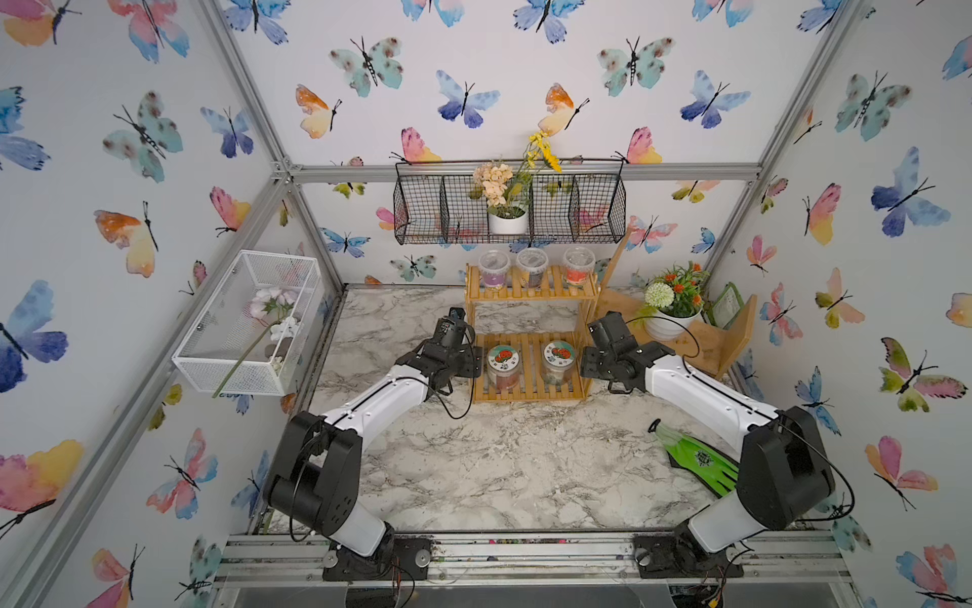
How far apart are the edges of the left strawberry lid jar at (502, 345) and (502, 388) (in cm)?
11.0
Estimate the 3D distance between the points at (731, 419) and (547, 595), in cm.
50.1
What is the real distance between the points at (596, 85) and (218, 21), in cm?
74.7
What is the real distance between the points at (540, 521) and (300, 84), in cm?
106.6
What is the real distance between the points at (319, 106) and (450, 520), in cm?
94.9
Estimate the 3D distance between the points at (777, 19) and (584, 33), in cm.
36.9
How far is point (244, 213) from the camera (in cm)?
83.5
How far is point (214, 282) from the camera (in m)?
0.690
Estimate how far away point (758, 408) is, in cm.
48.9
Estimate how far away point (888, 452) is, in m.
0.655
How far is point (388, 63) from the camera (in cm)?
79.7
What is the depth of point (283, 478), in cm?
45.4
